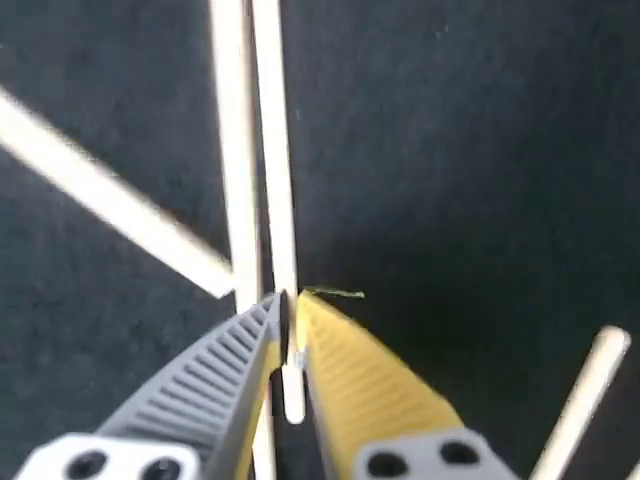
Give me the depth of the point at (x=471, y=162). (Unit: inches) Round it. 4 inches
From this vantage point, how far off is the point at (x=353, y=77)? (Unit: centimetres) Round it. 10 centimetres
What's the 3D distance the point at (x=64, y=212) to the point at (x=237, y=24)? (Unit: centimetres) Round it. 6 centimetres
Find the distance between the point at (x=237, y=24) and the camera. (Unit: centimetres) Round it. 9 centimetres
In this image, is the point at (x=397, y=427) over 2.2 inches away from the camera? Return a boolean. True
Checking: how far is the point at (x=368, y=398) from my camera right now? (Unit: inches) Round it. 4 inches
